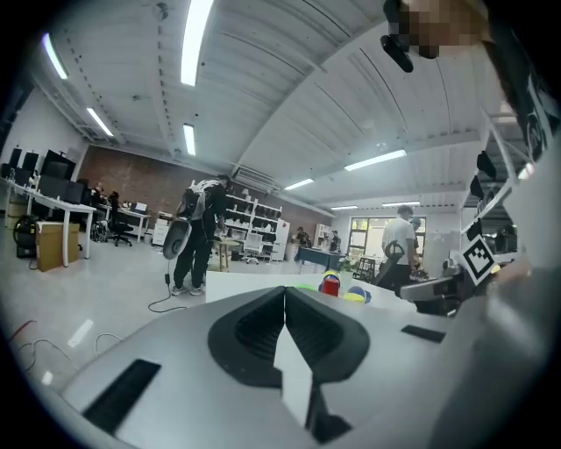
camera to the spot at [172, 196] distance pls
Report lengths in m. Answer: approximately 3.320 m
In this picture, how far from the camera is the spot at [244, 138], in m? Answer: approximately 2.577 m
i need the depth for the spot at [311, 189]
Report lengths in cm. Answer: approximately 476.9 cm
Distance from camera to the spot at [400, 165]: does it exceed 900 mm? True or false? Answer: true
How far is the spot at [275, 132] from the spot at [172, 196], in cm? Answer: approximately 352.4 cm
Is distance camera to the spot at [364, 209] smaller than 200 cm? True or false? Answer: false
